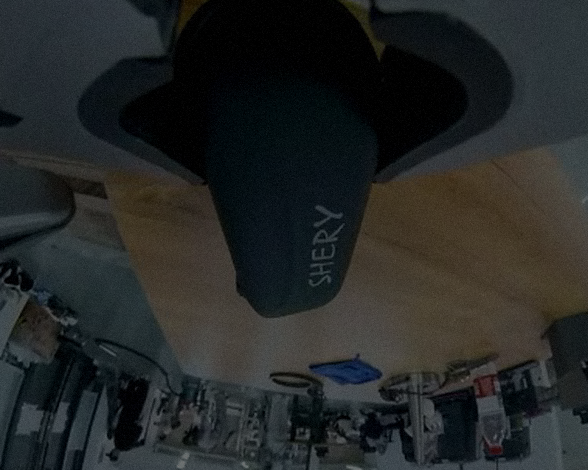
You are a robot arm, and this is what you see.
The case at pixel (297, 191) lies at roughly 96 millimetres from the camera.
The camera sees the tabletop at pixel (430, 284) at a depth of 256 millimetres.
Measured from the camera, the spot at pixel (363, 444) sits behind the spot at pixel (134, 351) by 1399 millimetres.
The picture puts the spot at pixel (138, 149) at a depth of 76 millimetres.
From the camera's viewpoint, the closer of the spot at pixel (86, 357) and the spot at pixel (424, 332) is the spot at pixel (424, 332).
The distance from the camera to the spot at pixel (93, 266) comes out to 1239 millimetres.
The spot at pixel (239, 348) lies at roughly 465 millimetres from the camera.
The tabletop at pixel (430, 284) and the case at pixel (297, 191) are 240 millimetres apart.
